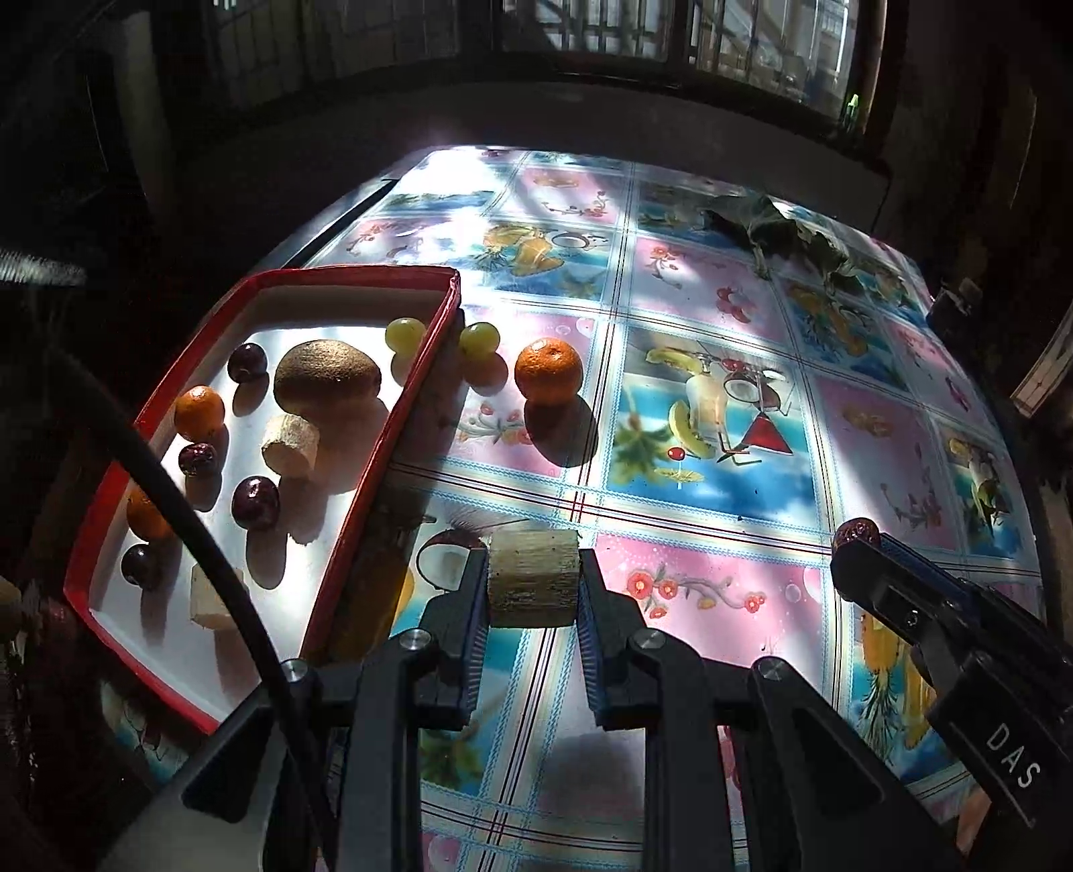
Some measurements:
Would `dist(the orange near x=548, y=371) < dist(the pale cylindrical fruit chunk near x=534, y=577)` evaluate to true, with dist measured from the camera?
No.
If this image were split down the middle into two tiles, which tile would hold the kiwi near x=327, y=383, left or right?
Left.
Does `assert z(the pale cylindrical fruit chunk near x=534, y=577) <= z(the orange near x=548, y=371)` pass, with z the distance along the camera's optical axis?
Yes.
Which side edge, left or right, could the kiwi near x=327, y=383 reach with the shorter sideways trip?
Left.
